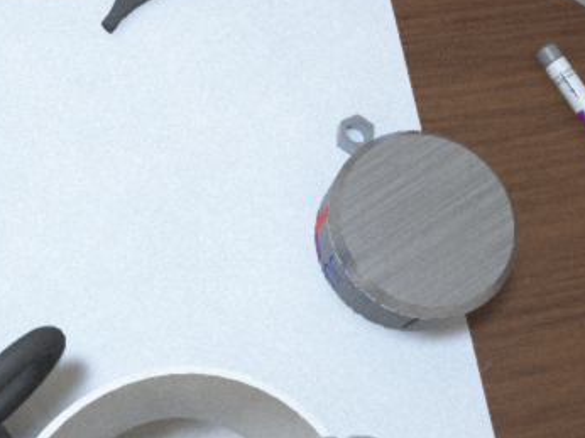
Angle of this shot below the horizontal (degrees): 68°
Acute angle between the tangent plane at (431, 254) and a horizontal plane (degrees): 0°
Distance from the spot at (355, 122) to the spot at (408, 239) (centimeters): 7cm
